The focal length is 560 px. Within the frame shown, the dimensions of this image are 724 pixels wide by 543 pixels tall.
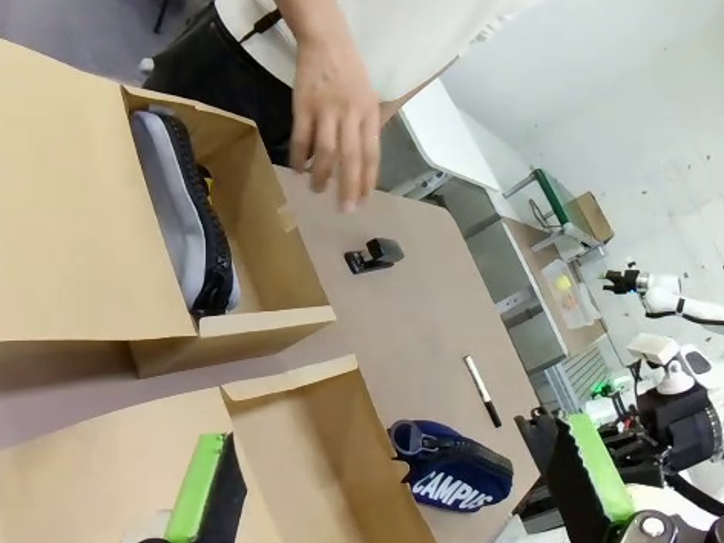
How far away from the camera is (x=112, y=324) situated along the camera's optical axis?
319 millimetres

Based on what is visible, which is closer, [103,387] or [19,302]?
[19,302]

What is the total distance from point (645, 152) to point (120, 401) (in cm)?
346.7

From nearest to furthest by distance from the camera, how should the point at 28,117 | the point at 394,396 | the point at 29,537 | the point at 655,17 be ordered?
the point at 29,537, the point at 28,117, the point at 394,396, the point at 655,17

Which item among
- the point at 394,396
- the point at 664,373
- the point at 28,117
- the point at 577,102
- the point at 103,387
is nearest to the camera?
the point at 28,117

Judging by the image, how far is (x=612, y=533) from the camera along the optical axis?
9.2 centimetres

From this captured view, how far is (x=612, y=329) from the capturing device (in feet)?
9.960

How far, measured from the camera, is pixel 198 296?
417 mm

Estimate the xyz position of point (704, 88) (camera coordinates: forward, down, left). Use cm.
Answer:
(292.4, -118.2, -215.5)

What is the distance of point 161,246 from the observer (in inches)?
15.72

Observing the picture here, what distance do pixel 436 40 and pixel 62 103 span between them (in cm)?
56.1

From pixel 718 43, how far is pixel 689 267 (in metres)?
1.496

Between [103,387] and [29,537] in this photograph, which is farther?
[103,387]

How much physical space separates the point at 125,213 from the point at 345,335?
37.3 centimetres

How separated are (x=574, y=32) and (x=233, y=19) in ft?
7.981

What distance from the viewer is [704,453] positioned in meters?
0.463

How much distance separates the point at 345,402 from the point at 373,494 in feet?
0.326

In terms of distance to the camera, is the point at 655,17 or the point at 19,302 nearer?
the point at 19,302

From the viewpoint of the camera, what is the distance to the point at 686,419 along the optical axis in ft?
1.514

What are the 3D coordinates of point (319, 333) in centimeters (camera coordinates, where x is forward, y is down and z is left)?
(65.4, 7.3, 5.0)

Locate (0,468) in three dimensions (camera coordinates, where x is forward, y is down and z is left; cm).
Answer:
(25.1, 10.7, 20.2)

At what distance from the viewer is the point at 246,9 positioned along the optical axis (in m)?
0.704

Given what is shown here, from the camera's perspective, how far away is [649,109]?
3.116 m
